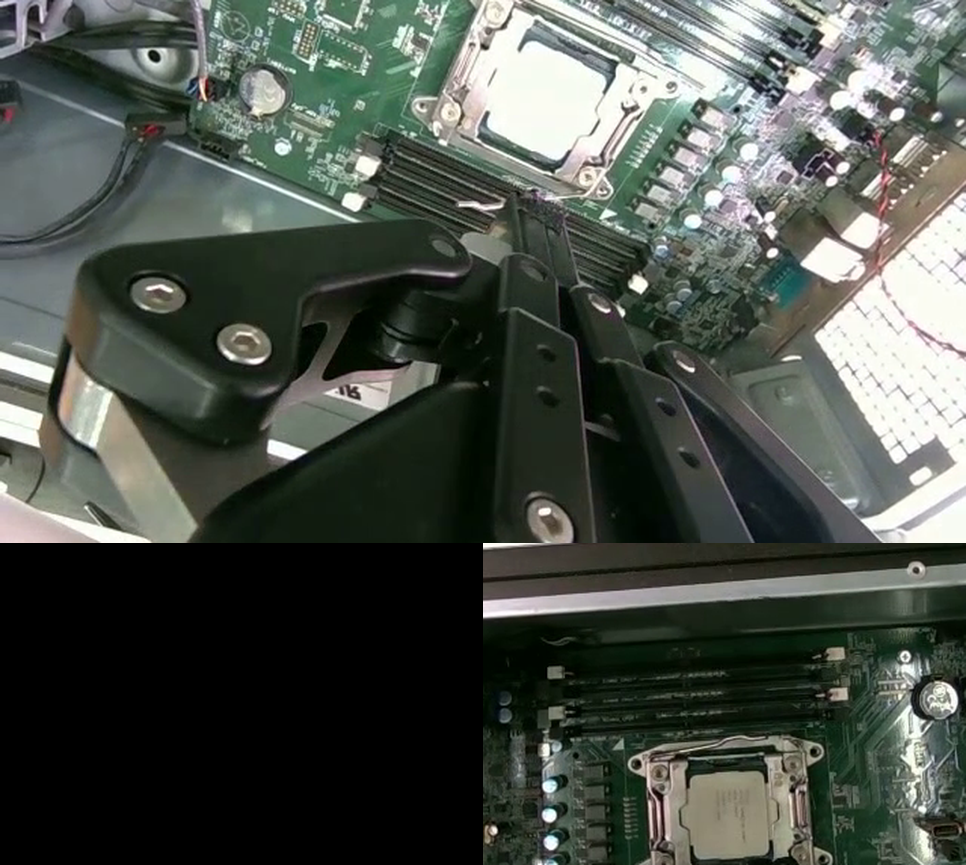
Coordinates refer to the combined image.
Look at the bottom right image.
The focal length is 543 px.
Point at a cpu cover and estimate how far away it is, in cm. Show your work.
Position in the image: (656, 800)
Edge pixels: (648, 818), (809, 805)
Span in the image = √((809 − 648)² + (818 − 805)²) = 162 px
Real span ≈ 8.2 cm
Depth = focal length × real span ÷ span in the image = 543 × 8.2 ÷ 162 = 27.5 cm
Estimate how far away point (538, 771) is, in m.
0.28
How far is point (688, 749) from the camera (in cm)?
28.2
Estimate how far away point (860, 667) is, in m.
0.29
